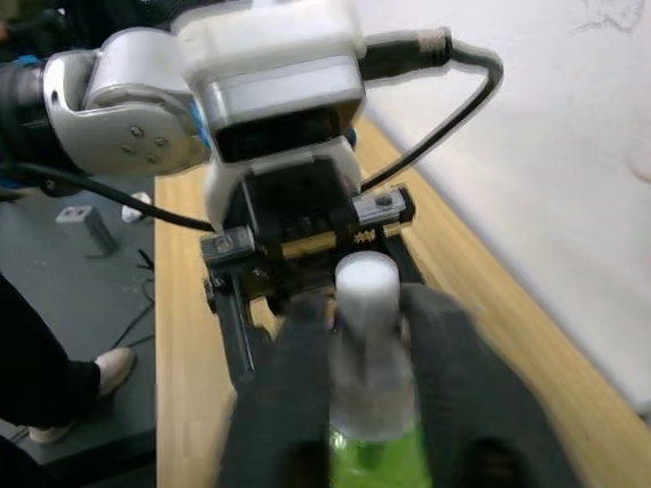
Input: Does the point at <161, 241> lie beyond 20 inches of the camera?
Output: No
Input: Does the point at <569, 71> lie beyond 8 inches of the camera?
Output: Yes
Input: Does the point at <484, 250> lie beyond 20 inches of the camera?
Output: No
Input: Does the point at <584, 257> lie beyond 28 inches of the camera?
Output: No
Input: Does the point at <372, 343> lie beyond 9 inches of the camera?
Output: No
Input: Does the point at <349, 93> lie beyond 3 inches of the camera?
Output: Yes
